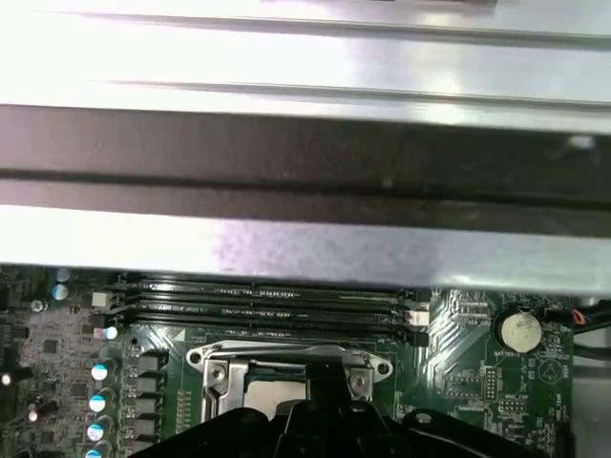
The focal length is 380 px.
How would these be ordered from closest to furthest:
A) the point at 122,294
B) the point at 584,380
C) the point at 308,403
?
the point at 308,403 < the point at 122,294 < the point at 584,380

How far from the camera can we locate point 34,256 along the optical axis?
0.043 m

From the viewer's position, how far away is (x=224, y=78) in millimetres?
220

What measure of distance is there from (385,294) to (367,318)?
1.5 cm

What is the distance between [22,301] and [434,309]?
210 millimetres

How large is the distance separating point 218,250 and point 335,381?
106mm

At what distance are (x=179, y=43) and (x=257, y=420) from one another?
20.8 centimetres

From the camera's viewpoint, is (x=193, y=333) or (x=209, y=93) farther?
(x=209, y=93)

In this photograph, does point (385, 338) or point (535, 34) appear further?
point (535, 34)

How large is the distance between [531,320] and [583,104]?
13.3 cm

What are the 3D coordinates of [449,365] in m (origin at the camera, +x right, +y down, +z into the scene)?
(0.073, 0.067, 0.189)

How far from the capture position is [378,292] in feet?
0.617

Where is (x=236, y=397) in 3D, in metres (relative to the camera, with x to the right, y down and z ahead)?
(-0.032, 0.079, 0.182)

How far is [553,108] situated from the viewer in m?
0.219

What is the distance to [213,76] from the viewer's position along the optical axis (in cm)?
22.0

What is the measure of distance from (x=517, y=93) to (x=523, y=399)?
0.169 metres

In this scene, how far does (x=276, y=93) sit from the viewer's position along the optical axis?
0.722ft

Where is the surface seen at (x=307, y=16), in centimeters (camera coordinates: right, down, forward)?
(0.3, -12.7, 22.0)

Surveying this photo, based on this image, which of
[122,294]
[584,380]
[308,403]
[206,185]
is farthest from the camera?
[584,380]

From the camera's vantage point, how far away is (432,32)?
22.0 centimetres

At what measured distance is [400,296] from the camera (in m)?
0.185

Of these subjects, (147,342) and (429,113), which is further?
(429,113)

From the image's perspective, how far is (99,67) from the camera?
0.715 feet
